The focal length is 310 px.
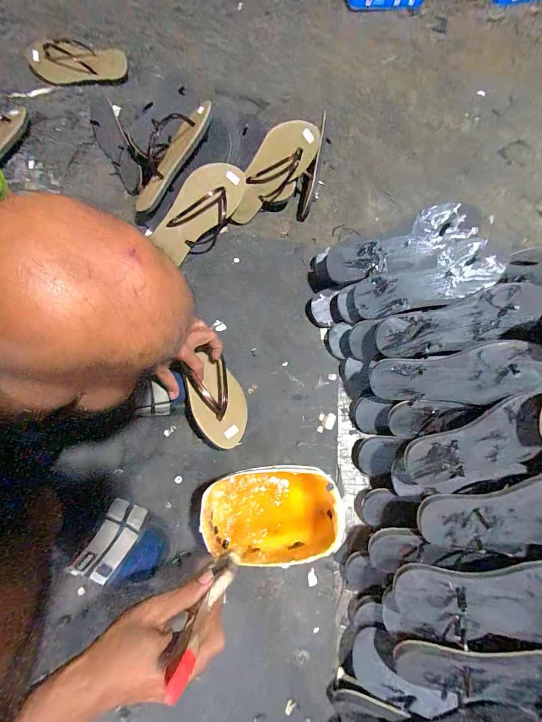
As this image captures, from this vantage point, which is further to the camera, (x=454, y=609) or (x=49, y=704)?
(x=454, y=609)

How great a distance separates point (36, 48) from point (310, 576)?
1.271 metres

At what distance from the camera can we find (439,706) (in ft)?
1.272

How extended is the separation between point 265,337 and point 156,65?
824 millimetres

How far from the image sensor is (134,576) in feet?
1.594

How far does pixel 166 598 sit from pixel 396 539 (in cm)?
31.3

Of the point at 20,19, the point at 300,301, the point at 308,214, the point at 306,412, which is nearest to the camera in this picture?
the point at 306,412

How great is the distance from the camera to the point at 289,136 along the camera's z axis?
598 millimetres

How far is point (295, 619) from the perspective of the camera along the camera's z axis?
481 millimetres

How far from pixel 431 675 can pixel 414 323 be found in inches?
18.69

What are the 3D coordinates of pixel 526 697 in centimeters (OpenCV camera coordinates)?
(30.1, 39.5, 36.2)

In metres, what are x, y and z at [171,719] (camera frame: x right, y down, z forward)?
(-0.147, 0.528, 0.454)

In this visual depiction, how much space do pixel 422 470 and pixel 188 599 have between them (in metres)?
0.342

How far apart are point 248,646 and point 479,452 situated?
46.1cm

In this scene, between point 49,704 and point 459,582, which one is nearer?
point 49,704

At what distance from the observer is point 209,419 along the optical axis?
0.516m

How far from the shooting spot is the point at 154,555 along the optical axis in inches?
19.60

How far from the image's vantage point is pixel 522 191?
0.724m

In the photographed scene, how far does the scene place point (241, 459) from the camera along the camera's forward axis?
549 mm

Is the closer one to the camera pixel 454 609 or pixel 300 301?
pixel 454 609

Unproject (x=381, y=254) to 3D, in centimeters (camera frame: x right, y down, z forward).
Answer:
(19.4, -18.8, 54.0)

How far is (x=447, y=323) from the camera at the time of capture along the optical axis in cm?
48.3

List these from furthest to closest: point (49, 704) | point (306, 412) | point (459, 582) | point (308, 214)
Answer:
point (308, 214), point (306, 412), point (459, 582), point (49, 704)
